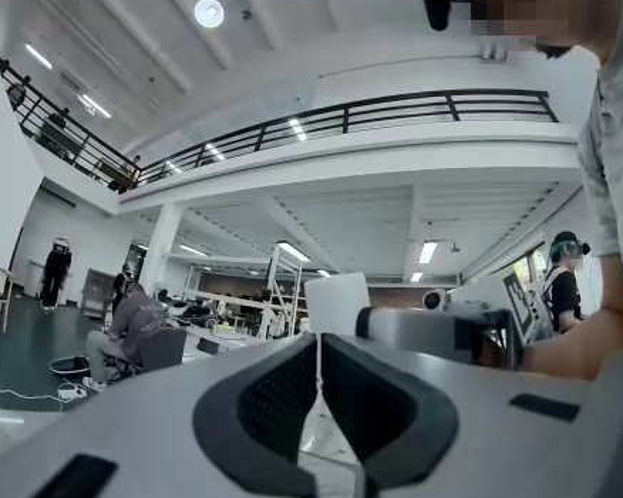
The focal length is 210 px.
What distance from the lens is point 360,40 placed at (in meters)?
2.917

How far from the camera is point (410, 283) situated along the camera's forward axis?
22.087ft

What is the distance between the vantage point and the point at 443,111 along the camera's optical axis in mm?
1950

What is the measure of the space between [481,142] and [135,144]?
8.339m

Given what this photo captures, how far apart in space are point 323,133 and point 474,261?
186.70 inches

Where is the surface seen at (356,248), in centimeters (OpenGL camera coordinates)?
(101.0, 0.9, -477.1)

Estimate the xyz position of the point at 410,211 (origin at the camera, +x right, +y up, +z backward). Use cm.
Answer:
(144.5, 53.7, -291.3)

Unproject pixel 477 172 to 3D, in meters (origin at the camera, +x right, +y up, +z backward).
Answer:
(1.505, 0.665, -1.563)

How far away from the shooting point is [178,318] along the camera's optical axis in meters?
2.355

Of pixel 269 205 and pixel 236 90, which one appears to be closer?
pixel 269 205

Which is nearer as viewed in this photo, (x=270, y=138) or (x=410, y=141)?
(x=410, y=141)

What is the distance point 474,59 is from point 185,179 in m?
4.927

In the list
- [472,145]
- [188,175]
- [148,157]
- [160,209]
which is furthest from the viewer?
[148,157]

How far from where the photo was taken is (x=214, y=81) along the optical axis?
4211mm

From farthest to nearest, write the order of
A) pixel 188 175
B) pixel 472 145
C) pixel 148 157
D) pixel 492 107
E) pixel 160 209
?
pixel 148 157 → pixel 160 209 → pixel 188 175 → pixel 492 107 → pixel 472 145

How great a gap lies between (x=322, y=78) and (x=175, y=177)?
2973mm

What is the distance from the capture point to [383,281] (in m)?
7.073

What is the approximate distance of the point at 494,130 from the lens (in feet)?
4.646

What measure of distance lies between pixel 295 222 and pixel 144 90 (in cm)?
615.1

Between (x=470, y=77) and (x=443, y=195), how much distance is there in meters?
1.973

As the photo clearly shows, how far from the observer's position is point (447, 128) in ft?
5.176

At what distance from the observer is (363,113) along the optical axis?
2.341 m

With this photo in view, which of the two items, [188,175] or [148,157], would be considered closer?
[188,175]
